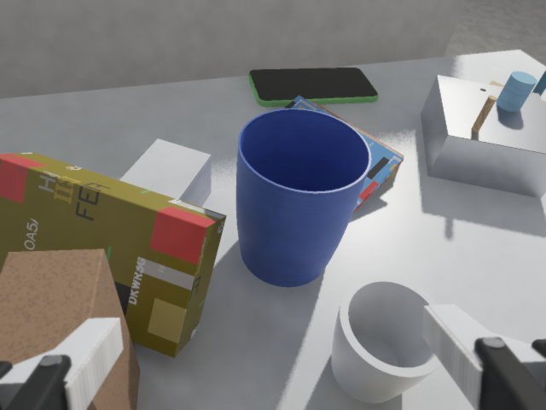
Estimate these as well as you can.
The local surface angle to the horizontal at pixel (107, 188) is 34°.
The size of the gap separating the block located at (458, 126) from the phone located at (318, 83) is 2.1 inches.
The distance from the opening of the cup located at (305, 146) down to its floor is 3.8 inches.
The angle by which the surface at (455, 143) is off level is 90°.
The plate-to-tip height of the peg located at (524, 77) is 1.2 inches.
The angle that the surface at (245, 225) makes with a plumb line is 3°.
